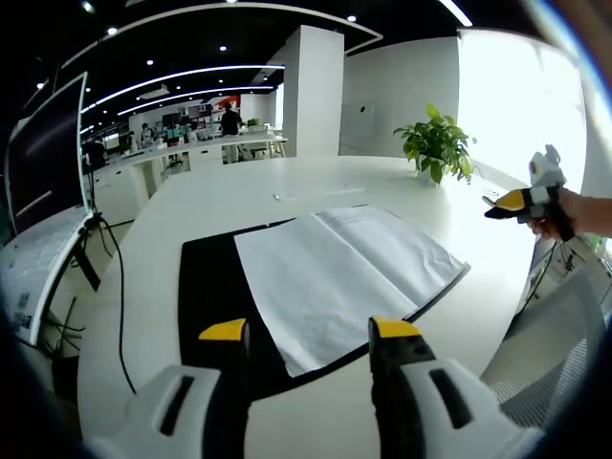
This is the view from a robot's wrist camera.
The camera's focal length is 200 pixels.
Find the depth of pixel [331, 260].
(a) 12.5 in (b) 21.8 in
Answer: a
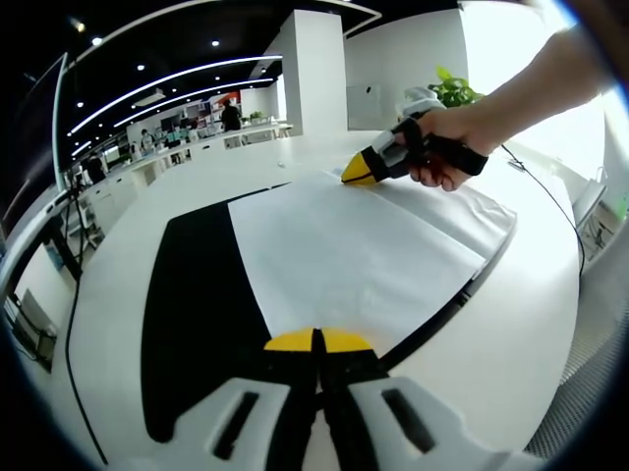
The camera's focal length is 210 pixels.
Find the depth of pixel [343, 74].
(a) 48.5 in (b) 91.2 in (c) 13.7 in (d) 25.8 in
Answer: b
